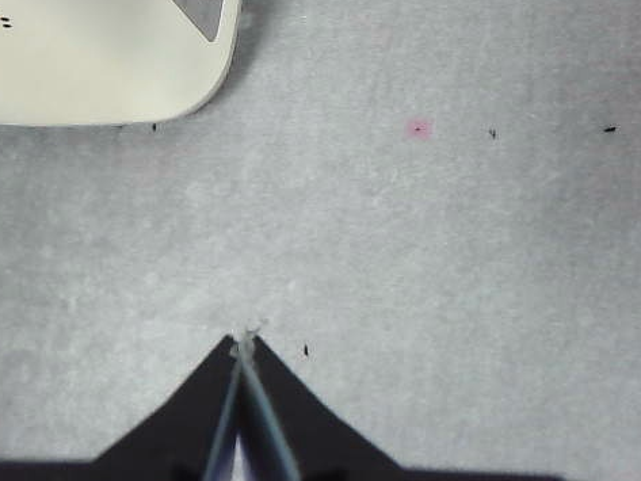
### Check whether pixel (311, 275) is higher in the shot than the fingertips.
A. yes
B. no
A

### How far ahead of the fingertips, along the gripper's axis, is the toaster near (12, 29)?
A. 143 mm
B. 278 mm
A

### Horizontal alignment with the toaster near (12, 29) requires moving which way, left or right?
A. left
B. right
A

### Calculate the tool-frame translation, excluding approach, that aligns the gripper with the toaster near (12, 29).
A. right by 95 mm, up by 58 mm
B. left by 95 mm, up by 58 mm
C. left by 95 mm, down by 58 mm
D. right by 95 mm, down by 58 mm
B

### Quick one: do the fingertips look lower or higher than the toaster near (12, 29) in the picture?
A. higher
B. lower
B

